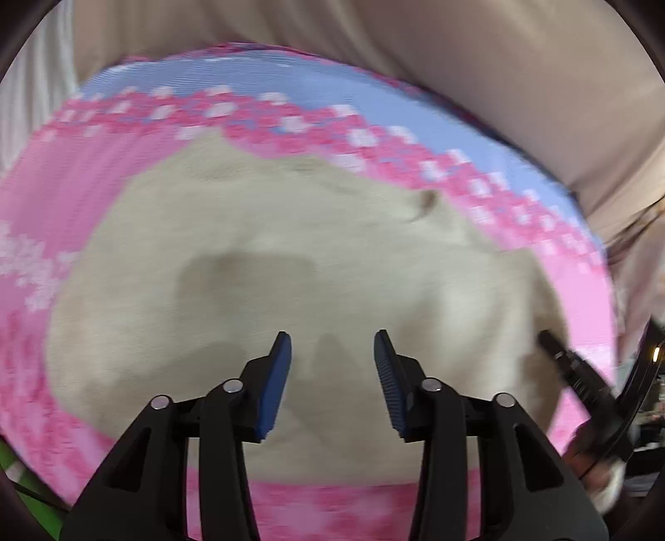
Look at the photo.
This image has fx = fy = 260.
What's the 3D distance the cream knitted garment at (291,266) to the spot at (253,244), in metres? 0.036
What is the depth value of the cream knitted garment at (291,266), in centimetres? 19.5
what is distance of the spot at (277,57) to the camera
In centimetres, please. 36.0
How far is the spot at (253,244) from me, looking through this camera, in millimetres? 194
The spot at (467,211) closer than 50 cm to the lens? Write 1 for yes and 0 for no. 1
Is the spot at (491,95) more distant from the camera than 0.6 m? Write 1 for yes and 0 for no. 0
